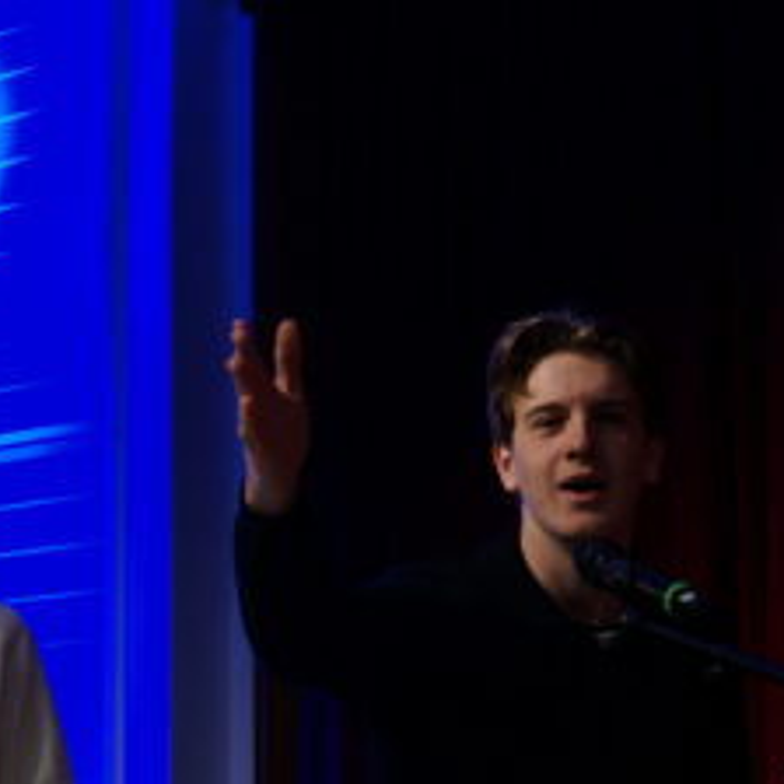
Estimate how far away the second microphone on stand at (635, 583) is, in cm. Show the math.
Edge pixels: (571, 549), (713, 625)
Physical span across the line of sight ≈ 15.3 cm
Apparent span = √((713 − 571)² + (625 − 549)²) = 161 px
Focal length ≈ 2360 px
Depth = focal length × physical span / apparent span = 2360 × 15.3 / 161 = 224.3 cm
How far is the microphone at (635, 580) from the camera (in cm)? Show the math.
Edge pixels: (570, 546), (719, 627)
Physical span across the line of sight ≈ 16.1 cm
Apparent span = √((719 − 570)² + (627 − 546)²) = 170 px
Depth = focal length × physical span / apparent span = 2360 × 16.1 / 170 = 223.5 cm
